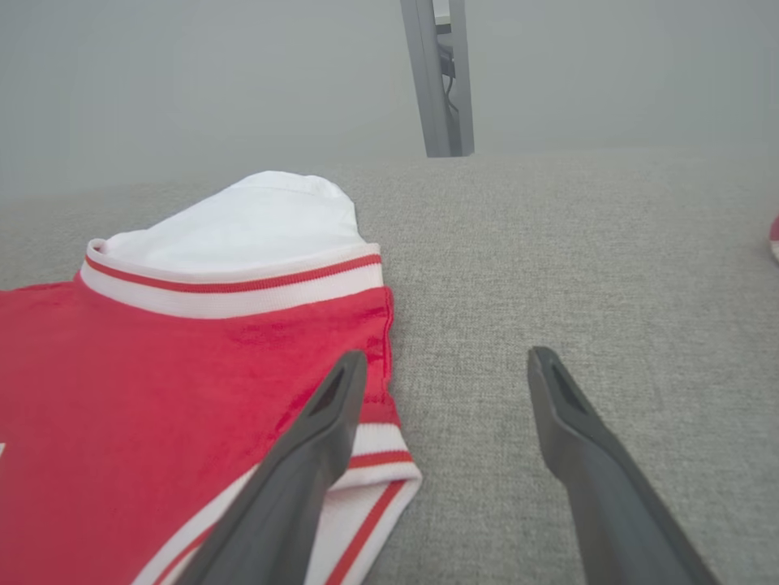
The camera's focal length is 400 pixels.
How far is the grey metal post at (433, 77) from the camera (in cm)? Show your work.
Real size ≈ 7.1 cm
Edges: (414, 79), (469, 75)
Apparent size = √((469 - 414)² + (79 - 75)²) = 55 px
Distance = focal length × real size / apparent size = 400 × 7.1 / 55 = 51.6 cm
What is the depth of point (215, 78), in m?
0.537
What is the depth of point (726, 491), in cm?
10.5
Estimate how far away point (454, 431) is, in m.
0.125
